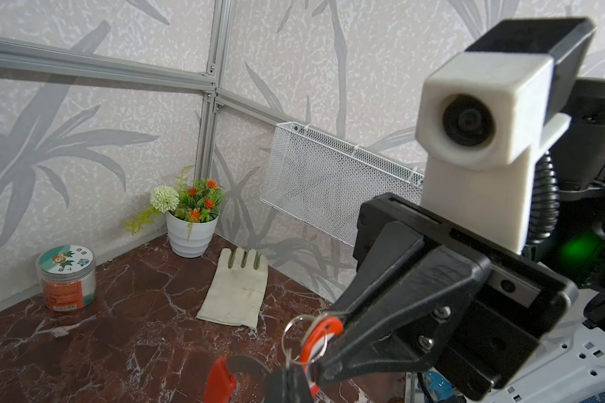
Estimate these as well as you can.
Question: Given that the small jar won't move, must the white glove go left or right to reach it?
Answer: Left

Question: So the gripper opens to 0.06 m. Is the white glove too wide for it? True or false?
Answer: True

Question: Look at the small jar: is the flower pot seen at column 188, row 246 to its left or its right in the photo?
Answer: Right

